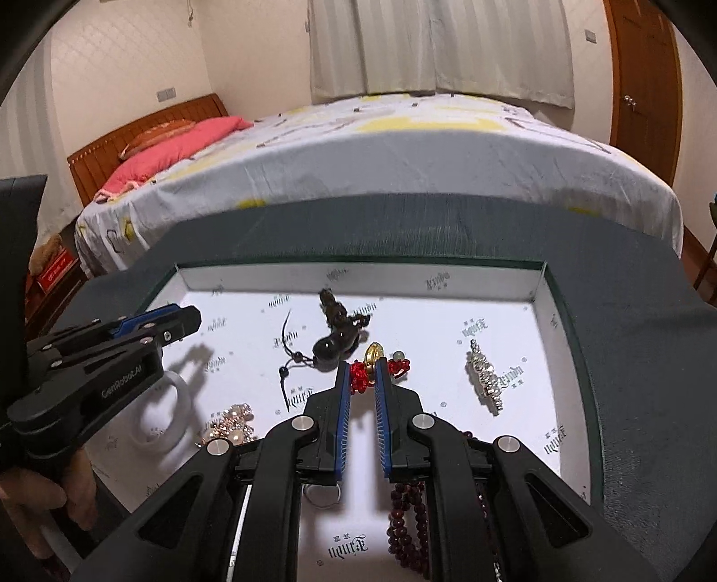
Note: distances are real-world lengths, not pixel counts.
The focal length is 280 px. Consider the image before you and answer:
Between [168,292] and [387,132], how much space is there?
361 millimetres

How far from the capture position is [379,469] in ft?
0.380

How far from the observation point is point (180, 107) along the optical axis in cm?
130.1

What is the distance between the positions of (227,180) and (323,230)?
0.992ft

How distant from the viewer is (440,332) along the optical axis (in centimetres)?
17.2

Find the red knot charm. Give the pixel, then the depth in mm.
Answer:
[359, 374], 129 mm

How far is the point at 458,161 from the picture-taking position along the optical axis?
34.7 centimetres

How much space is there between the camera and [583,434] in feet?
0.273

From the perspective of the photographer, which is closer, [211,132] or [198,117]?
[211,132]

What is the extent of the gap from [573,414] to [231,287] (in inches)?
10.78

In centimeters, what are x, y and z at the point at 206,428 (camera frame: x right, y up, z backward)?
(-9.8, -8.7, -14.2)

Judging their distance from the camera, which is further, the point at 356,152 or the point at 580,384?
the point at 356,152

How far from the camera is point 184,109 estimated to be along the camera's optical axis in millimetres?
1340

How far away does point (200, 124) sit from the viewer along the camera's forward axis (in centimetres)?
114.6

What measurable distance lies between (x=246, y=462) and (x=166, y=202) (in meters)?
0.721

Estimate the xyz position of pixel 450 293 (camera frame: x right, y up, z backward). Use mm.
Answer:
(65, -1, -189)

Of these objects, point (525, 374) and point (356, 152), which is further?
point (356, 152)

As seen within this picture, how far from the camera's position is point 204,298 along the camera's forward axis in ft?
0.793
